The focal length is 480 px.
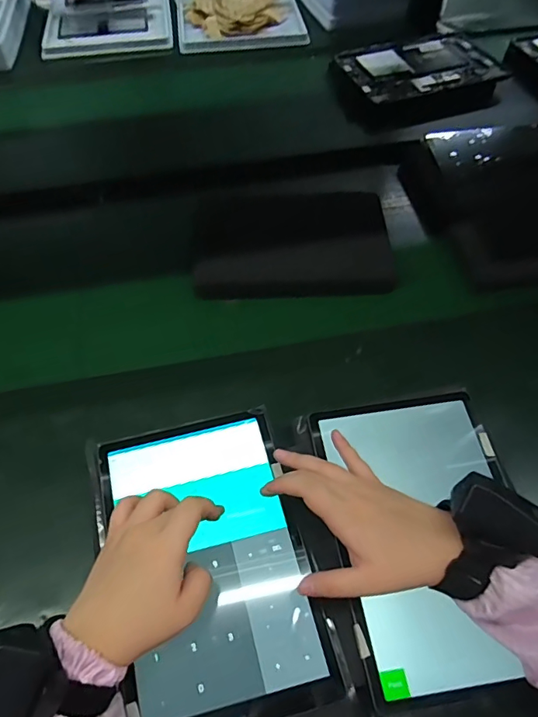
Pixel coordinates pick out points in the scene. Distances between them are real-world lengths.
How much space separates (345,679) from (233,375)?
0.994 feet

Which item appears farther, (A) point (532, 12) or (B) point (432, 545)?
(A) point (532, 12)

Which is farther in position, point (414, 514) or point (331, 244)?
point (331, 244)

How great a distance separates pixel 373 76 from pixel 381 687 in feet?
2.91

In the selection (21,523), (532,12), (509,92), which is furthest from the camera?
(532,12)

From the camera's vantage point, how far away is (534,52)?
91.2 cm

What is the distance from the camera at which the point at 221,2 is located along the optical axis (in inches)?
39.29

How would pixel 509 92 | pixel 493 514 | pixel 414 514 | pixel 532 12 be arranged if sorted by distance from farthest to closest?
pixel 532 12 → pixel 509 92 → pixel 414 514 → pixel 493 514

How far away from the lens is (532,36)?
3.072ft

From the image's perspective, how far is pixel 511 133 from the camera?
0.76 metres

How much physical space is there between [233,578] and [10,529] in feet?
0.72

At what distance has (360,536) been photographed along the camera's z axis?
1.141 feet

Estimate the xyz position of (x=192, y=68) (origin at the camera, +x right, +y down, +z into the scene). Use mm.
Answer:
(-140, -521, 900)

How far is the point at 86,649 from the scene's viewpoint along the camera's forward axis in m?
0.29

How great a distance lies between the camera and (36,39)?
95.1 cm

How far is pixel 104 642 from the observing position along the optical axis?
29.6 cm

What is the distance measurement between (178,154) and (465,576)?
722 mm

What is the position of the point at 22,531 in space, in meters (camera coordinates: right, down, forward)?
(-0.234, 0.165, 0.433)

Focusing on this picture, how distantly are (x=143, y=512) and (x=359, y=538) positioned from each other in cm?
16.5

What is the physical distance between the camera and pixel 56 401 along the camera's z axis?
0.48 metres

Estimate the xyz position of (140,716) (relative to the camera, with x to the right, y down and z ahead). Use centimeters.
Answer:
(-9.7, 27.3, 34.2)

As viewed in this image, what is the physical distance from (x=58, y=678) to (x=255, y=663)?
0.515 ft

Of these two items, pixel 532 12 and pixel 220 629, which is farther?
pixel 532 12
